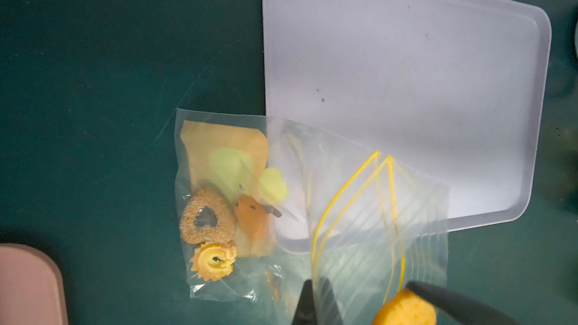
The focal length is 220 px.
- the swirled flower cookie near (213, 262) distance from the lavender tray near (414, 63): 29cm
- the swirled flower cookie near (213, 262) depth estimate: 20cm
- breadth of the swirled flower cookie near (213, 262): 4cm
